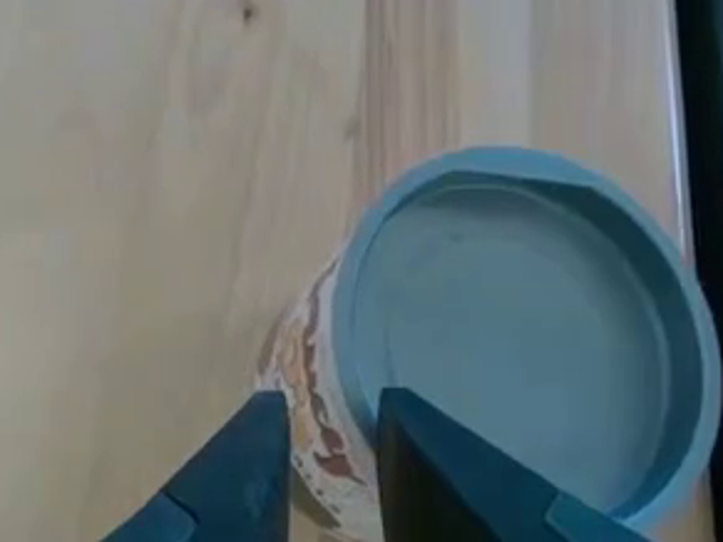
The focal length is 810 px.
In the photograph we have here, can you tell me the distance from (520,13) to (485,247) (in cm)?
12.0

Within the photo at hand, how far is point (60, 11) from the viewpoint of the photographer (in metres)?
0.180

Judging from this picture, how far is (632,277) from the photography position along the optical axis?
13.6cm

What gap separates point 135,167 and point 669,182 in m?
0.140

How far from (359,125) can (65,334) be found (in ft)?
0.282

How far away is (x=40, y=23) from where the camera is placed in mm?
177

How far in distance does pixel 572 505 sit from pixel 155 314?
11.0cm

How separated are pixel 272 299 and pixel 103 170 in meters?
0.047

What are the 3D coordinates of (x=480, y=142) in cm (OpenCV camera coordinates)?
(2.9, -3.2, 20.8)

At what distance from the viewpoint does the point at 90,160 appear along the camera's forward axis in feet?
0.560

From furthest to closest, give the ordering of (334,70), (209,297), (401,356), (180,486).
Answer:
(334,70) → (209,297) → (401,356) → (180,486)

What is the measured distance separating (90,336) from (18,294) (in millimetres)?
17

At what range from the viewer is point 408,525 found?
3.49 inches

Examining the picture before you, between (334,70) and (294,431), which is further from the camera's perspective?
(334,70)

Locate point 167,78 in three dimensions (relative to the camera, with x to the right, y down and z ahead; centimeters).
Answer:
(-4.5, -4.5, 18.4)

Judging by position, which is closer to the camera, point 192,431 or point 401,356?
point 401,356

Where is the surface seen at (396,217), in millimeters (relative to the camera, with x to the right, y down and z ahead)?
(5, -8, 124)

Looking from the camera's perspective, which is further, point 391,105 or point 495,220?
point 391,105

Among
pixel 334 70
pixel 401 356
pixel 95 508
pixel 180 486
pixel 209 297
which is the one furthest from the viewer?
pixel 334 70

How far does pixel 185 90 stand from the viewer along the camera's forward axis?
18.4 cm

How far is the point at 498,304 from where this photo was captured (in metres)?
0.128

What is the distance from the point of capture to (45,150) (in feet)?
0.551

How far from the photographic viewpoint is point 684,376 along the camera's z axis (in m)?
0.132
